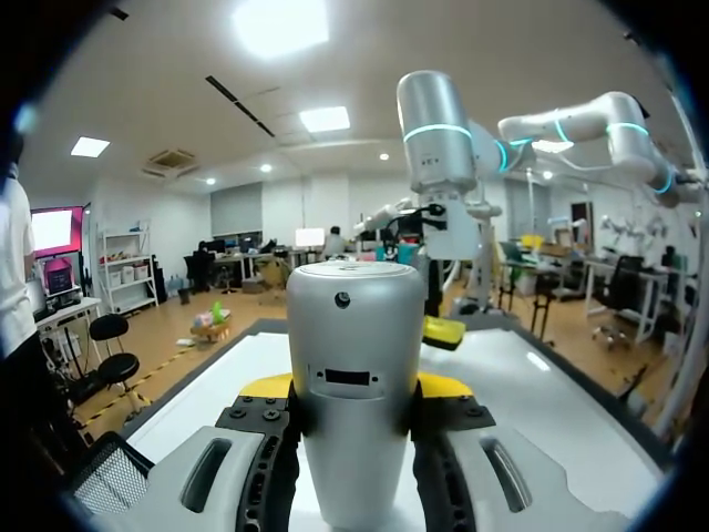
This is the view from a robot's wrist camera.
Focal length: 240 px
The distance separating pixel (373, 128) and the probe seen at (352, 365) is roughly 3.68 m.
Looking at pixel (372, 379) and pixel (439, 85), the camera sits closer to pixel (372, 379).
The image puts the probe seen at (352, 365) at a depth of 0.07 m.
